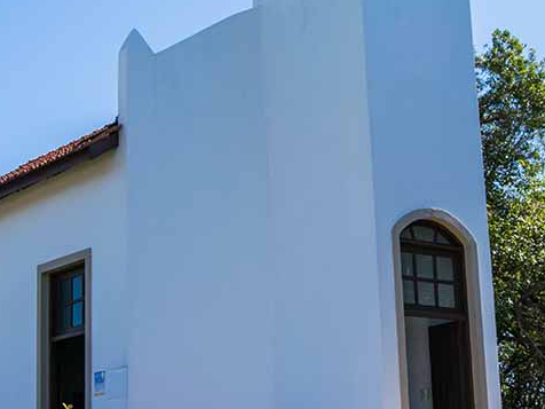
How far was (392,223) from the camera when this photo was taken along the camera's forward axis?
436 inches

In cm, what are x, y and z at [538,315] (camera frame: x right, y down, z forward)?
(365, 152, 1559)

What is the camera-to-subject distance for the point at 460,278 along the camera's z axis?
11921 mm

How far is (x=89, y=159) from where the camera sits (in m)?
14.2

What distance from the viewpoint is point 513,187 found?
17.7 m

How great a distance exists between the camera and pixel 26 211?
51.4 ft

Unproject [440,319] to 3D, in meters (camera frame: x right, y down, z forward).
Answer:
(1.74, 1.19, 11.83)

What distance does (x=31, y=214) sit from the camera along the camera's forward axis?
51.0 ft

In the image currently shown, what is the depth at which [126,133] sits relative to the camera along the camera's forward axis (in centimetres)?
1369

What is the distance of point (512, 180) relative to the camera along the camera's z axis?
1779 cm

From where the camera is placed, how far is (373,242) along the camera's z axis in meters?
10.9

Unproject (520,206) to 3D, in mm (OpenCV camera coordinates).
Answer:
(3525, 32, 16160)
